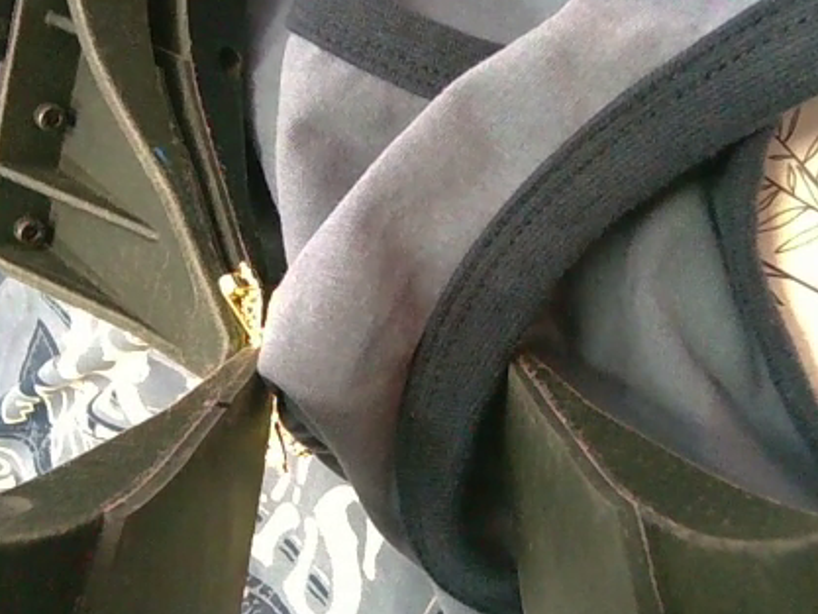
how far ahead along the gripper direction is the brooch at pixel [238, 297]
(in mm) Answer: ~16 mm
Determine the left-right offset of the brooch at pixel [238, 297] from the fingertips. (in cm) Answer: left by 3.0 cm
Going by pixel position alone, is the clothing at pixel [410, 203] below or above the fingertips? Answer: above
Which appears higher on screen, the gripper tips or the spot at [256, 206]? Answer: the spot at [256, 206]
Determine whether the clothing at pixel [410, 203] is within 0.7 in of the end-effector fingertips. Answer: no
